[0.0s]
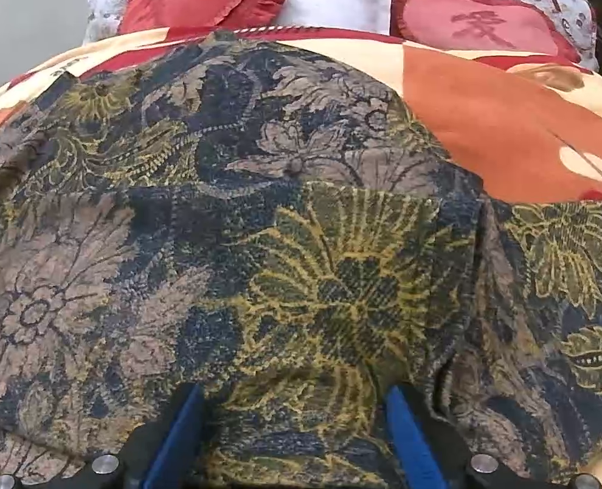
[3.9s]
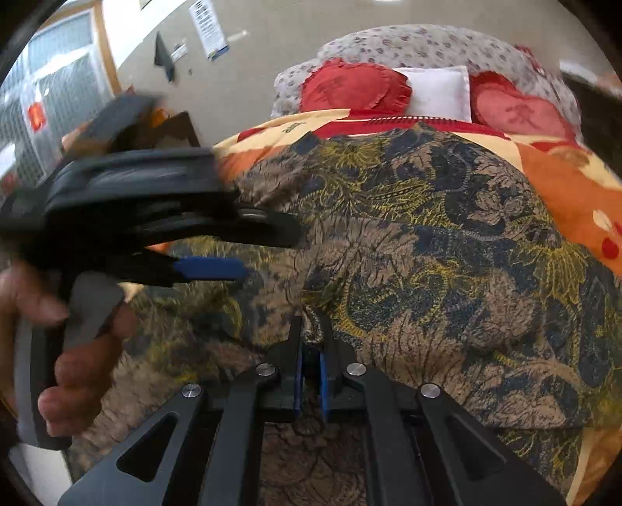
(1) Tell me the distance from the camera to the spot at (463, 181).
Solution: 0.173 m
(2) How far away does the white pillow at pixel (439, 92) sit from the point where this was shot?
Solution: 0.511 m
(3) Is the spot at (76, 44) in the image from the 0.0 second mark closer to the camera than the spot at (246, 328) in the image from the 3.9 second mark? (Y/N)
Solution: N
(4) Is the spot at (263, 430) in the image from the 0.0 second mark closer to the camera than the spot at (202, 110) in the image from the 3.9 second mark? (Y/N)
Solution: Y
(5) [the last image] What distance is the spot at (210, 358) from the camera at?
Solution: 0.156 m
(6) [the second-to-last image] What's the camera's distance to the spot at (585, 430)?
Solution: 0.102 m
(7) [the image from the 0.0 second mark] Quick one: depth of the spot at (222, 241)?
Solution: 0.140 m
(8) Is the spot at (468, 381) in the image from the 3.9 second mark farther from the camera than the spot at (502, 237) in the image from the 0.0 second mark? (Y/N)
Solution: N
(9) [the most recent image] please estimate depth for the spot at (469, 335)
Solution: 0.109 m
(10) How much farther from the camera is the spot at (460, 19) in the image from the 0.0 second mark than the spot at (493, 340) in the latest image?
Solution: 0.502 m
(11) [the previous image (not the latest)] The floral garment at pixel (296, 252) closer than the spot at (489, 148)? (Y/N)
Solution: Y
